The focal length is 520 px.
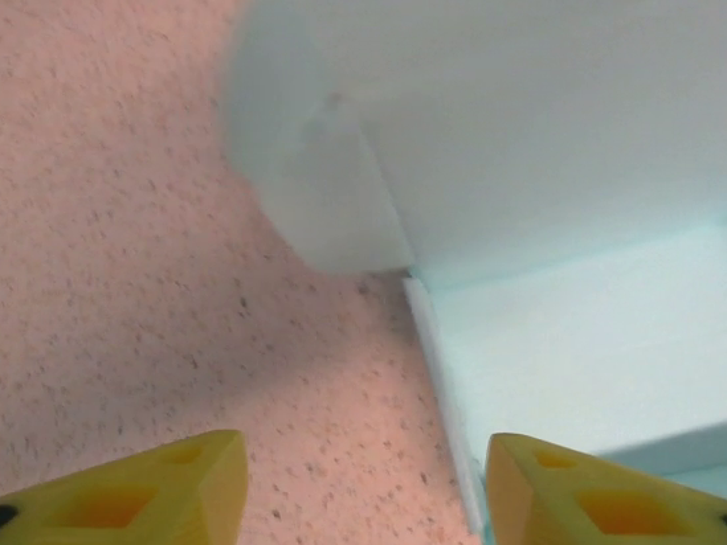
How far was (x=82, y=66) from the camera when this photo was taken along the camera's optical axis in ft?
1.09

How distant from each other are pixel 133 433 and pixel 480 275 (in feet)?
0.65

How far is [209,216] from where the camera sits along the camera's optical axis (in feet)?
0.94

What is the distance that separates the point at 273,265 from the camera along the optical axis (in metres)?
0.27

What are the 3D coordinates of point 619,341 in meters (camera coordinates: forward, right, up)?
(0.227, 0.113, -0.031)

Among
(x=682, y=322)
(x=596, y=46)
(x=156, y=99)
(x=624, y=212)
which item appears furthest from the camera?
(x=156, y=99)

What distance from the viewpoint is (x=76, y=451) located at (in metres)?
0.28

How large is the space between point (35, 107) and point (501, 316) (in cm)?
32.2

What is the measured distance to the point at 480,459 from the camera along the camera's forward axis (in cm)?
22.9

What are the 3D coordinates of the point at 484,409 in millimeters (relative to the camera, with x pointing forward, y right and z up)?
(234, 55, -62)

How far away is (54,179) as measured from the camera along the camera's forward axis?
31.7cm

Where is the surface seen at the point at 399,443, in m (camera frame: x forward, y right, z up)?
(0.240, 0.017, -0.080)

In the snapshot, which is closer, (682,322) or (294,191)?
(294,191)

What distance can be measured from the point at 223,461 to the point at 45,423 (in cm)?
26.1

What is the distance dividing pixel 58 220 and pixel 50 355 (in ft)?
0.27

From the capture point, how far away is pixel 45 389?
287 millimetres

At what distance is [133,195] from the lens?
0.30 m

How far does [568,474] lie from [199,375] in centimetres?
22.8

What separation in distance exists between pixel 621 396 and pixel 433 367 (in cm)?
8.7

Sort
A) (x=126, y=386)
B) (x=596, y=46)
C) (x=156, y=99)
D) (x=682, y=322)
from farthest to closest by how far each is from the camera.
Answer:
(x=156, y=99)
(x=126, y=386)
(x=682, y=322)
(x=596, y=46)

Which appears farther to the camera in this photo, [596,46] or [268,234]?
[268,234]

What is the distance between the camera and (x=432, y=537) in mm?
228

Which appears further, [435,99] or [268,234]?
[268,234]
